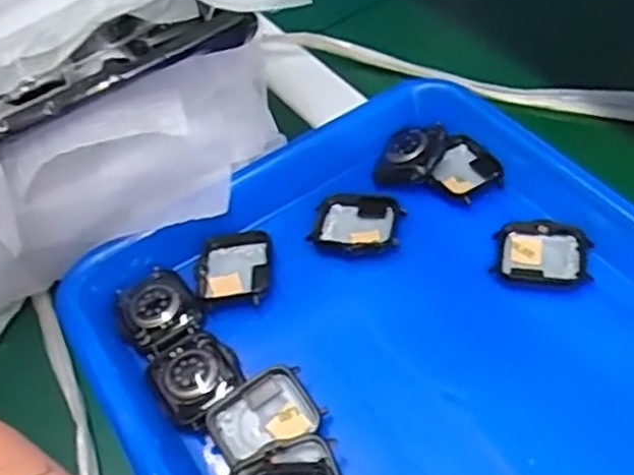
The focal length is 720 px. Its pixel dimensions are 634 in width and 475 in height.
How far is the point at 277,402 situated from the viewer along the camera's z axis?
1.066ft

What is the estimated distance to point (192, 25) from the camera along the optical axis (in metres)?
0.338

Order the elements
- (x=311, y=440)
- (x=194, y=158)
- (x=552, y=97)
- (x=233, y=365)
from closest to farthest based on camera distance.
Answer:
(x=311, y=440)
(x=233, y=365)
(x=194, y=158)
(x=552, y=97)

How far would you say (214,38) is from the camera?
0.329 metres

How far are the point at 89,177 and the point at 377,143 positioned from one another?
15.7 centimetres

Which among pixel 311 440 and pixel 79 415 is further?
pixel 79 415

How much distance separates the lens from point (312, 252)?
380 mm

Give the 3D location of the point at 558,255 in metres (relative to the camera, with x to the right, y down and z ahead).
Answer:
(0.120, 0.009, 0.350)

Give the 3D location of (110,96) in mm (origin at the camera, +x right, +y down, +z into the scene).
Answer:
(-91, -63, 330)

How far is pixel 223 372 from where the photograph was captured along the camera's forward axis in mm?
340

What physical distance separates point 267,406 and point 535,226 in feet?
0.522

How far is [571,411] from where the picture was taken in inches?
12.29

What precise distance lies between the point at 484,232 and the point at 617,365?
0.092m

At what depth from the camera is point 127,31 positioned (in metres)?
0.330

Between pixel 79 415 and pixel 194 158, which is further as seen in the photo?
pixel 194 158

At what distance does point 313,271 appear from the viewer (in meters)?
0.379

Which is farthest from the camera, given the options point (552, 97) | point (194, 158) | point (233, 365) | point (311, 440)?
point (552, 97)

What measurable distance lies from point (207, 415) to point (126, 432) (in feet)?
0.129

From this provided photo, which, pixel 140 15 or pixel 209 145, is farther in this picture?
pixel 209 145

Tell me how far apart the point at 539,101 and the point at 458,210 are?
110 millimetres

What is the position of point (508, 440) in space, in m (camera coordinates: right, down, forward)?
(0.084, 0.090, 0.313)

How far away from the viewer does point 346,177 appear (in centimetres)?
41.5

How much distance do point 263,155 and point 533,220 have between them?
0.494ft
